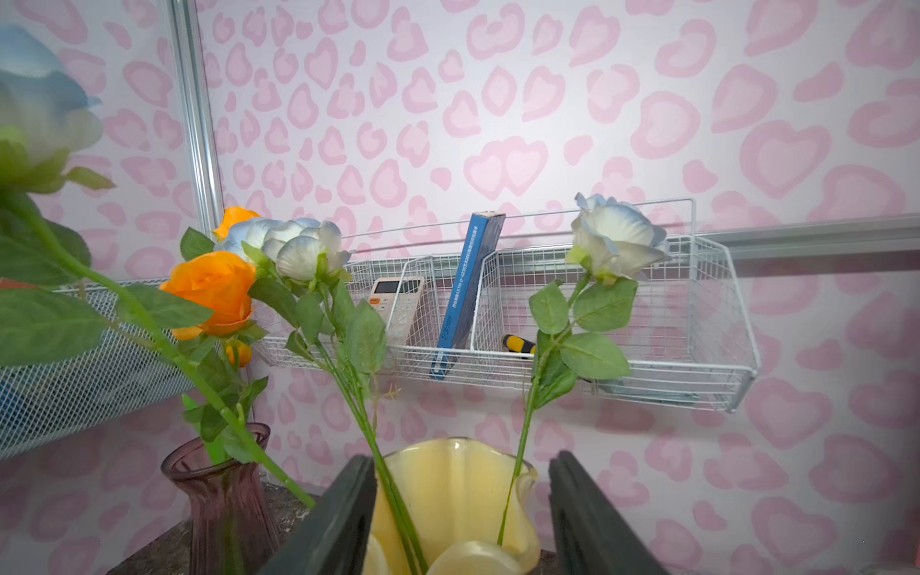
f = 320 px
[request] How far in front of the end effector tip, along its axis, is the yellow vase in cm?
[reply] 12.9
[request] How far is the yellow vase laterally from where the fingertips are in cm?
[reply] left 0.5
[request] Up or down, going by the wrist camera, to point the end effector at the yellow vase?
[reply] down
